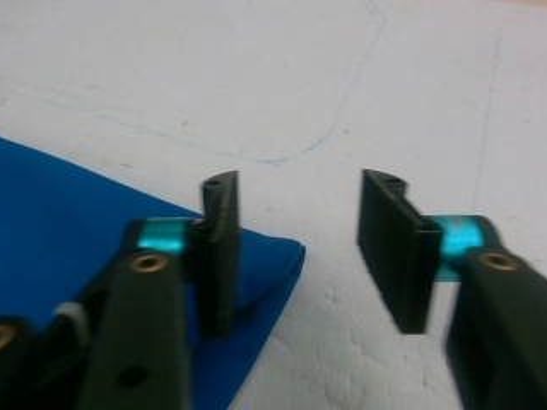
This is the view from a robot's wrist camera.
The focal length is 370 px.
Of point x=337, y=190 and point x=105, y=74, the one farther from the camera is point x=105, y=74.
Looking through the camera, point x=192, y=69 is about 23cm away.
The camera is separated from point x=211, y=113 by 21cm.
From where the picture was taken, point x=387, y=253 is about 9cm away.
Seen from the camera, of point x=248, y=96 and point x=477, y=175 the further one is point x=248, y=96.
From point x=387, y=253 to point x=477, y=175 it is 10cm.
